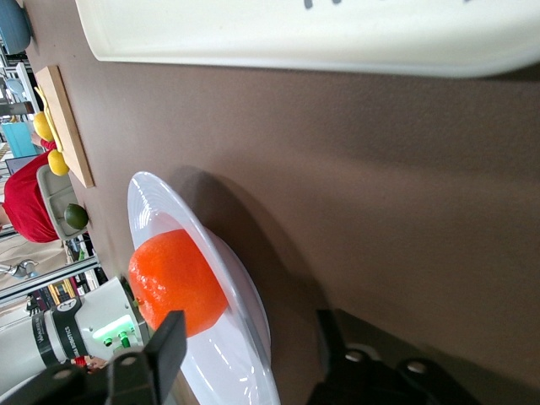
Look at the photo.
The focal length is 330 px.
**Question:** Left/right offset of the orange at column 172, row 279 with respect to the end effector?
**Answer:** 0.048 meters to the left

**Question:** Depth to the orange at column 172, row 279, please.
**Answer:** 0.192 meters

